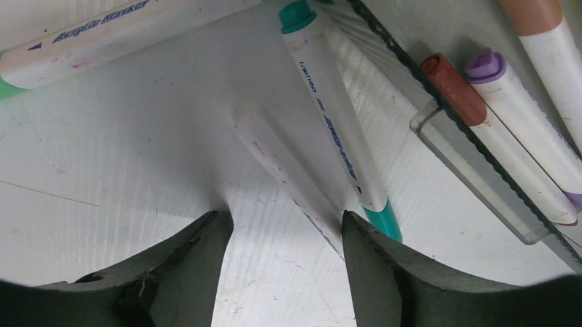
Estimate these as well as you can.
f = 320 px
If objects are stored in an array ordered by image column, with index 0 at the left, which gets index 0: the plain white marker located at column 279, row 157 or the green-capped marker located at column 82, row 40?
Answer: the green-capped marker
In the camera image, which one lacks the other on its right side: the green-capped marker located at column 82, row 40 or the plain white marker located at column 279, row 157?
Answer: the plain white marker
After mirroring the image left-to-right, which would appear higher, the plain white marker located at column 279, row 157 or the green-capped marker located at column 82, row 40?
Answer: the green-capped marker
